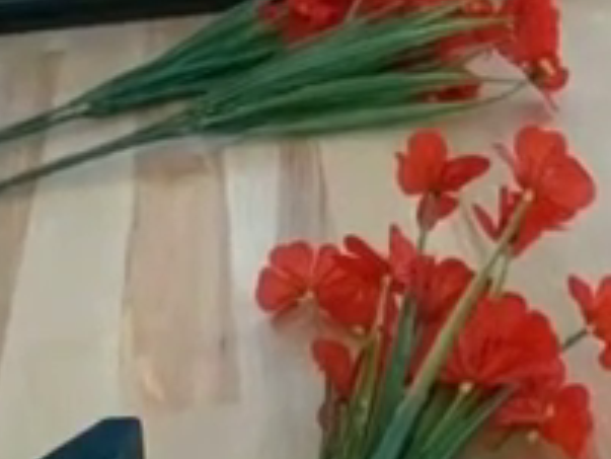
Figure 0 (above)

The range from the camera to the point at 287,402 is 332 millimetres.
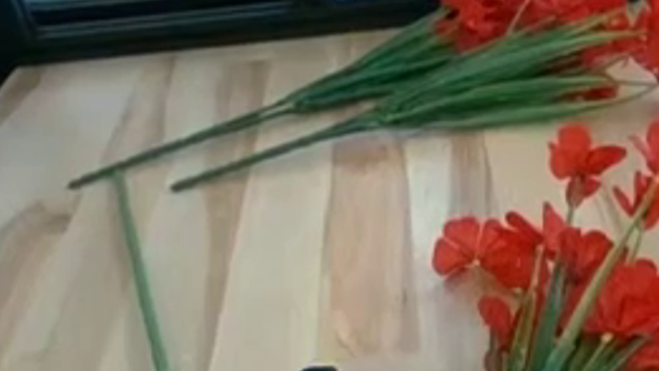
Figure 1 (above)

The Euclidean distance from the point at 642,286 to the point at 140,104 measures 370 millimetres.
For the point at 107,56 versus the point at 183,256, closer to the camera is the point at 183,256.
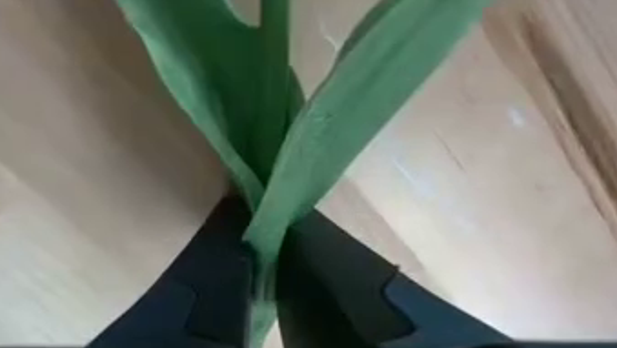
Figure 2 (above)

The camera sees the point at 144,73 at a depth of 92 millimetres.
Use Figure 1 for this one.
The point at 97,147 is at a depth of 520 millimetres.
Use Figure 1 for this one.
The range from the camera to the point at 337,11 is 604 millimetres.
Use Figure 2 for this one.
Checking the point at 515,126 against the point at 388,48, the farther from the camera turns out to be the point at 515,126.
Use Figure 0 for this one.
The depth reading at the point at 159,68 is 518 millimetres.
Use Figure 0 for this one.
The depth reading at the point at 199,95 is 513 millimetres.
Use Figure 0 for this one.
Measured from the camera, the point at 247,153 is 466 millimetres away.
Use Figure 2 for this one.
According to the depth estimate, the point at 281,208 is 96 millimetres from the camera.
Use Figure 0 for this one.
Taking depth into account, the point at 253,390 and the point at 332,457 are 55 millimetres apart.
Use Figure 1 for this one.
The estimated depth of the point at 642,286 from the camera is 283 millimetres.
